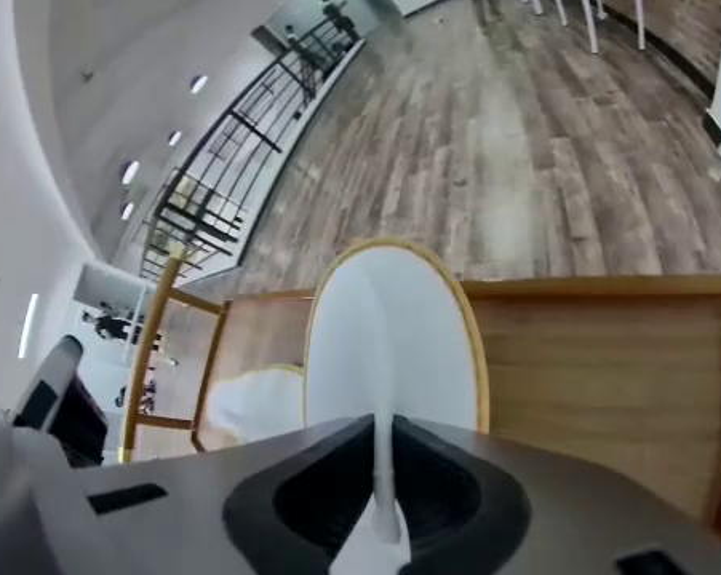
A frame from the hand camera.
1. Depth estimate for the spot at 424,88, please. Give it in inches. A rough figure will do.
About 65 in.
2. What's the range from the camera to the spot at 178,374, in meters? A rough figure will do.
About 2.96 m.
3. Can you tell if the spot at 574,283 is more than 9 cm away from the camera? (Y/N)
Y.
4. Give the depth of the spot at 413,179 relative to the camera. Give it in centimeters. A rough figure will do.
About 128 cm.
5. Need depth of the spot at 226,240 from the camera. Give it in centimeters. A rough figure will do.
About 249 cm.
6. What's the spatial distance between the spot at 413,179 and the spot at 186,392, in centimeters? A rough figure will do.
About 329 cm.
